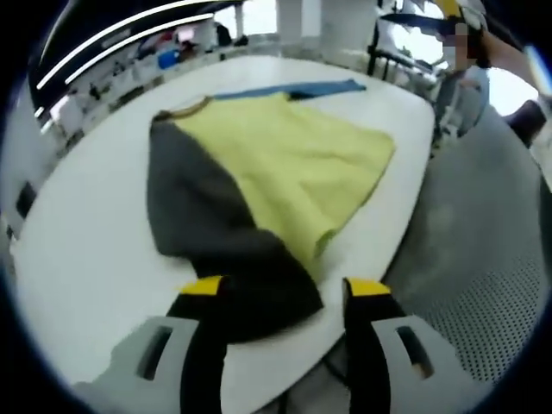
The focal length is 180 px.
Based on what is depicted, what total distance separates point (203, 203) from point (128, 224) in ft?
0.414

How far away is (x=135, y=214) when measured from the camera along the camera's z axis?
184mm

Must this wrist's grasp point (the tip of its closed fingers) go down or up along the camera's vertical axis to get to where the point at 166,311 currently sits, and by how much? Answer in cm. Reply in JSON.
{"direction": "down", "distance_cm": 4.8}

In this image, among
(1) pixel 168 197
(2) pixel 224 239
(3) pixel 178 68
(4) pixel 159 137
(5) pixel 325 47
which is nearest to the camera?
(2) pixel 224 239

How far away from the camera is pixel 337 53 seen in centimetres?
360.6

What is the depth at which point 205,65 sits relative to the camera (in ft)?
5.652

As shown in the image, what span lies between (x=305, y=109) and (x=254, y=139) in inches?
5.49

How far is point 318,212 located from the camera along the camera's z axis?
0.130 metres

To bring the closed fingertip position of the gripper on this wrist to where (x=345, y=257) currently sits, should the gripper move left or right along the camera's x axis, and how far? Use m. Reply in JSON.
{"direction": "right", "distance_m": 0.058}

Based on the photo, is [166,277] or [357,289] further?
[166,277]

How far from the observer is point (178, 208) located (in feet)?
0.527

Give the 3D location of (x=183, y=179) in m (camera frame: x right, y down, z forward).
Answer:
(-0.111, -0.025, 0.182)

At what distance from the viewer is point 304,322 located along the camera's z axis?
0.119 metres

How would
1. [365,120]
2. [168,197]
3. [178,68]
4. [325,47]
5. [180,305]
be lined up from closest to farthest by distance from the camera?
1. [180,305]
2. [168,197]
3. [365,120]
4. [178,68]
5. [325,47]

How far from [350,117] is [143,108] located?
0.684 metres

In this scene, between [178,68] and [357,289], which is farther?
[178,68]

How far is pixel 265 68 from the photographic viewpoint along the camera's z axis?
0.608 m

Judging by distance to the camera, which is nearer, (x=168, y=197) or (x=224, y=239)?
(x=224, y=239)

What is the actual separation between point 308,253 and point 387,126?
31.6cm

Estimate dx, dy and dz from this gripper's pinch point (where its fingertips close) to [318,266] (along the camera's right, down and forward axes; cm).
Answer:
(3.3, 0.4, 2.3)

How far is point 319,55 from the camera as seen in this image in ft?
8.012

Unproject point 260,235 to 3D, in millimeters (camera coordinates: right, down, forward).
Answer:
(-17, 26, 141)

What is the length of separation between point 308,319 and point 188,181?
0.178 metres

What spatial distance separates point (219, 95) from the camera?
388 millimetres

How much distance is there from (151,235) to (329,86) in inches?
20.64

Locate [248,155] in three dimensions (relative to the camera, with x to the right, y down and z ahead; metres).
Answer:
(-0.042, -0.058, 0.220)

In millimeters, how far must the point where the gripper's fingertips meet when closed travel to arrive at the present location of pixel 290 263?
13
